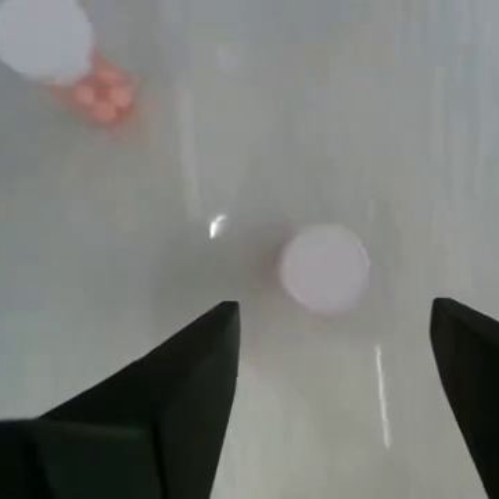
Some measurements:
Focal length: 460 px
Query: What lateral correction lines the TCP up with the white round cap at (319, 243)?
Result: left: 0.6 centimeters
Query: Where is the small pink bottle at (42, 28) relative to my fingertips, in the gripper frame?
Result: left: 8.5 centimeters / up: 6.9 centimeters / forward: 4.6 centimeters
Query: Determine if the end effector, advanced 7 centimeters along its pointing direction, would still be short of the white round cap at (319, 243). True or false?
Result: false
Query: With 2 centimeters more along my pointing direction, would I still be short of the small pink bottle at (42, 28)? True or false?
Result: true
